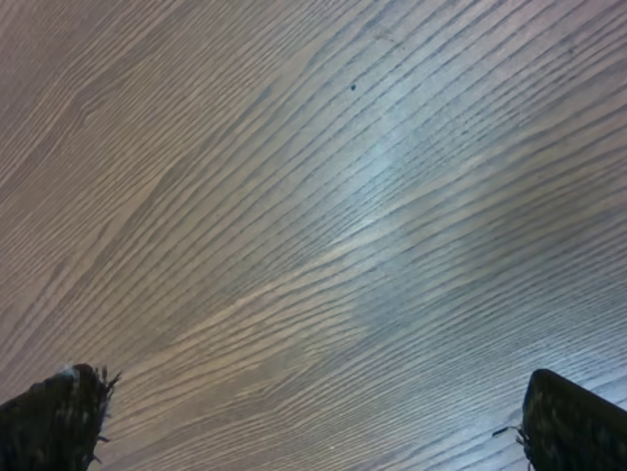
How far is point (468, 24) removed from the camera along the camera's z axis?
0.836ft

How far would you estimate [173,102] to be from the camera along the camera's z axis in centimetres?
33.2

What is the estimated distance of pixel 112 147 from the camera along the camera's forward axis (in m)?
0.359

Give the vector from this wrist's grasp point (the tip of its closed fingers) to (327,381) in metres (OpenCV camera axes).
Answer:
(0.010, 0.080, 0.238)

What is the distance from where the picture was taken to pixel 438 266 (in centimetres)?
28.8

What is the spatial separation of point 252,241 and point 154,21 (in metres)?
0.185

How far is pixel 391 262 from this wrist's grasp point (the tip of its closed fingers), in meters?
0.211

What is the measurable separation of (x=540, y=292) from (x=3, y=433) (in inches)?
11.10

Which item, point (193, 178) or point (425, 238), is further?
point (193, 178)

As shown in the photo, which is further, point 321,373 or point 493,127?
point 321,373

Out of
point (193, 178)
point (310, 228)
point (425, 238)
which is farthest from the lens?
point (193, 178)

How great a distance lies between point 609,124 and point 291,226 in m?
0.211

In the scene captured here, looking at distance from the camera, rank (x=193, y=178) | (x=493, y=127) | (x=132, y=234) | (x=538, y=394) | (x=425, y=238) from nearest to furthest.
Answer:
1. (x=538, y=394)
2. (x=493, y=127)
3. (x=425, y=238)
4. (x=193, y=178)
5. (x=132, y=234)

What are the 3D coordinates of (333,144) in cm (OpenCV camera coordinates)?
(1.4, -6.3, 29.7)

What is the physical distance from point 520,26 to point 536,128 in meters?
0.060

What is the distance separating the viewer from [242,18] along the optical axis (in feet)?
0.989

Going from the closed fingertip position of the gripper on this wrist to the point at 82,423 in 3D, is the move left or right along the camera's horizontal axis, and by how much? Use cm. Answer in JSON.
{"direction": "left", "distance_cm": 4.7}

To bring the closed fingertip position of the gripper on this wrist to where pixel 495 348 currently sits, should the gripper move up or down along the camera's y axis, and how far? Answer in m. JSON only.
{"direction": "down", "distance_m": 0.042}

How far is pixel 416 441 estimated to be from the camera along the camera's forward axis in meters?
0.317

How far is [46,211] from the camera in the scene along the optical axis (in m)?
0.398

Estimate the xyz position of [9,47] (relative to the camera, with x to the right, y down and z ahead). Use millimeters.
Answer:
(-270, -166, 376)

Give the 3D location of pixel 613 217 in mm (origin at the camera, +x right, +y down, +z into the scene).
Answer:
(179, -10, 248)

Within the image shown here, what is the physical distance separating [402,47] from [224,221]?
182mm

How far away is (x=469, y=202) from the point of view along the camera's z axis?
10.78 inches

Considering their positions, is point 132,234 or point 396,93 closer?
point 396,93

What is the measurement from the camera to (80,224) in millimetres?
387

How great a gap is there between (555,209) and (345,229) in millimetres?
136
